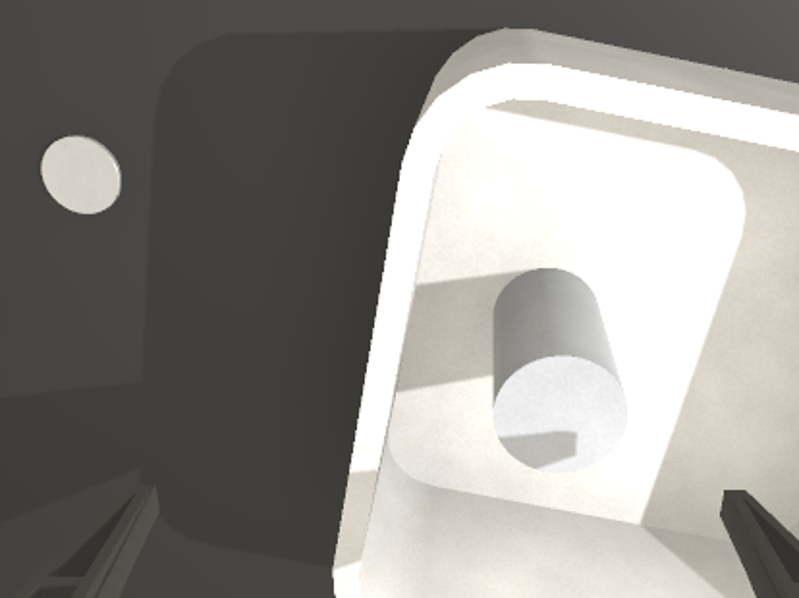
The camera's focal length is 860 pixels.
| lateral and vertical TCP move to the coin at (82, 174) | left 10 cm; up 4 cm |
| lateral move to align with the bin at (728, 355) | right 8 cm |
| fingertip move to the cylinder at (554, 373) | right 3 cm; up 1 cm; forward 3 cm |
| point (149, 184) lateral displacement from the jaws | left 8 cm |
